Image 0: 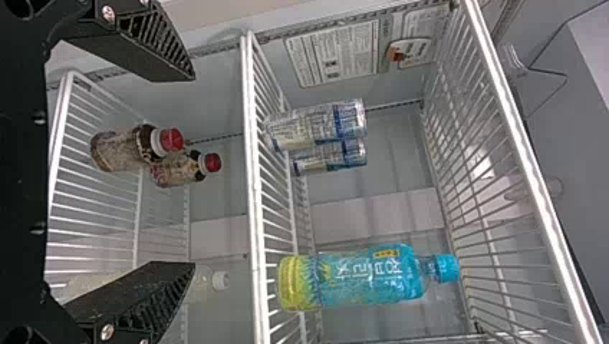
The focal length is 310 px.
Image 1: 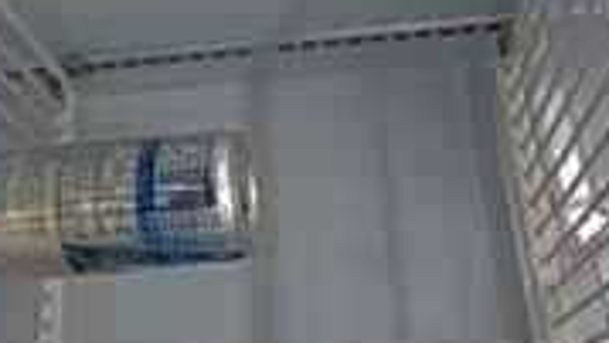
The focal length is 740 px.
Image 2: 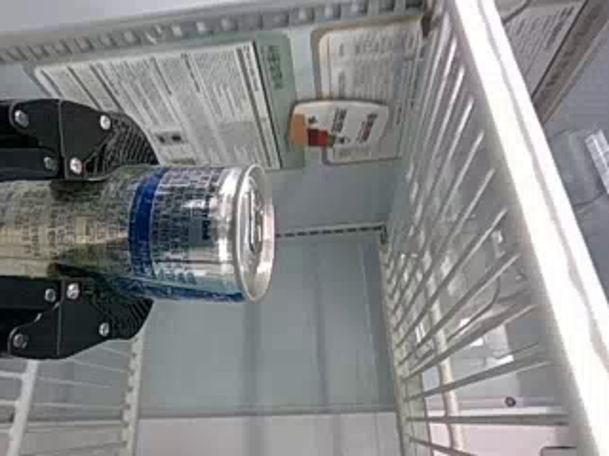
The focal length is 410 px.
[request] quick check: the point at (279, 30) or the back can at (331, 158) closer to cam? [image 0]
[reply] The point at (279, 30).
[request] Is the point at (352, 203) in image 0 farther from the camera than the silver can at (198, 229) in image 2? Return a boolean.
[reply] True
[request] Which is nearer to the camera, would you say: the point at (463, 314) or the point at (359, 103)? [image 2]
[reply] The point at (463, 314).
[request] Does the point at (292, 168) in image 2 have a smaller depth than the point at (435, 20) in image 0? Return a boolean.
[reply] True
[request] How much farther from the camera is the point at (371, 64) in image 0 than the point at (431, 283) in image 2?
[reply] 267 mm.
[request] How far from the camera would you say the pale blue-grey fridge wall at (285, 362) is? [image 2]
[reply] ~452 mm.
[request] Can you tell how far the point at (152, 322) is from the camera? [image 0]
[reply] ~134 mm.
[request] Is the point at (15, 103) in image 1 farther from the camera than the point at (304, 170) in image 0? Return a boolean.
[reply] False
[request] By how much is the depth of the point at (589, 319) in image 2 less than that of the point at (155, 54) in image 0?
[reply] 40 mm.
